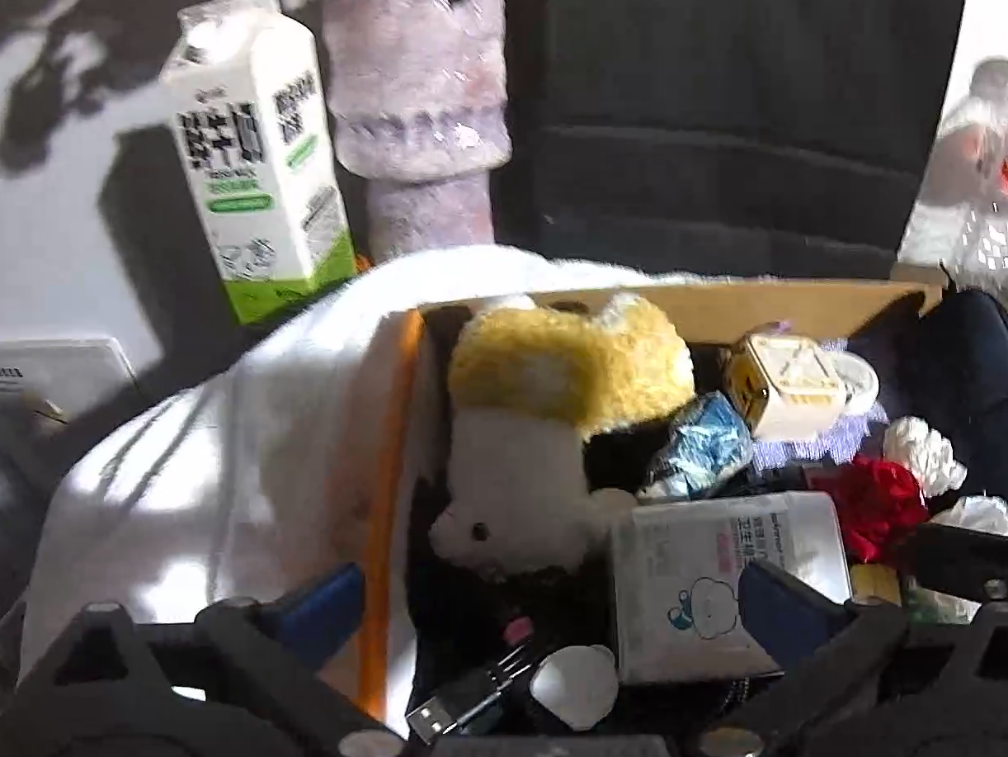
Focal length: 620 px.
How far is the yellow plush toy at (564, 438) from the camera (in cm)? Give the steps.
Physical size ≈ 9.7 cm
Opposite edges: (550, 566), (579, 314)
Size in the image = sqrt((579 - 550)^2 + (566 - 314)^2) = 254 px
Distance = focal length * physical size / size in the image = 620 * 9.7 / 254 = 23.7 cm
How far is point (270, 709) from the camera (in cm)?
6.7
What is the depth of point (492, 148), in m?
0.359
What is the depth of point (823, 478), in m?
0.247
